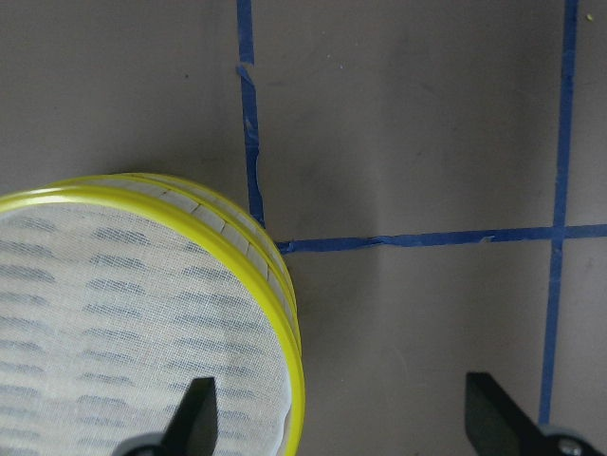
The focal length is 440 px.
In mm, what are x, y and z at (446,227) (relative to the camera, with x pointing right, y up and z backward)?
(109, 0, -342)

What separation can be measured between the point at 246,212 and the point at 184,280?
90 mm

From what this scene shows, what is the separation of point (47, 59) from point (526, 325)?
413 mm

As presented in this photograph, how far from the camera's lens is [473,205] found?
34.0 centimetres

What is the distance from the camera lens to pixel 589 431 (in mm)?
384

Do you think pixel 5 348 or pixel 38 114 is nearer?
pixel 5 348

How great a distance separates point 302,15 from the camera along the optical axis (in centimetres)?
30.7

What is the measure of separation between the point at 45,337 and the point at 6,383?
3.7 centimetres

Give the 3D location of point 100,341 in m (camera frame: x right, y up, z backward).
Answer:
(-0.116, -0.064, -0.250)

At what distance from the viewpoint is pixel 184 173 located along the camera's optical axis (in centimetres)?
32.2

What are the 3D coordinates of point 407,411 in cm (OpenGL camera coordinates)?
(8.5, -15.4, -36.9)

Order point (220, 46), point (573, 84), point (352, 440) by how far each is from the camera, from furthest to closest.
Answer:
point (352, 440), point (573, 84), point (220, 46)

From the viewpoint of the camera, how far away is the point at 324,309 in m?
0.35

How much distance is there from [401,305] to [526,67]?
0.20 metres

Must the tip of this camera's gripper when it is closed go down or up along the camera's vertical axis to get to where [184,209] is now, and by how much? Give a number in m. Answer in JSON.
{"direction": "up", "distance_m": 0.067}

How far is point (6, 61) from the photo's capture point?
11.82 inches

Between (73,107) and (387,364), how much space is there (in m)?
0.31

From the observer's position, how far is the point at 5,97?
0.30 meters

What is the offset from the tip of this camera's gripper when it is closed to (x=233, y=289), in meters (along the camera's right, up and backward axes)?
(-0.052, 0.023, -0.089)

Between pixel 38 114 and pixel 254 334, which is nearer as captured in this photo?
pixel 254 334

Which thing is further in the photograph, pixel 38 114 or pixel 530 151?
pixel 530 151

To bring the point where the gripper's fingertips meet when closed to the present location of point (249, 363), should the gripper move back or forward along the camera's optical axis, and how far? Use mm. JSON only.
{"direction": "forward", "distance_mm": 96}

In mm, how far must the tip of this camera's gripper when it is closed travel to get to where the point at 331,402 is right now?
220

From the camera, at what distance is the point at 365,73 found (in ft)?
1.04

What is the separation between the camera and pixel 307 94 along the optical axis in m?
0.32

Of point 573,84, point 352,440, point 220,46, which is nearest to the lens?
point 220,46

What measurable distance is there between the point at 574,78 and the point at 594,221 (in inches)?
4.43
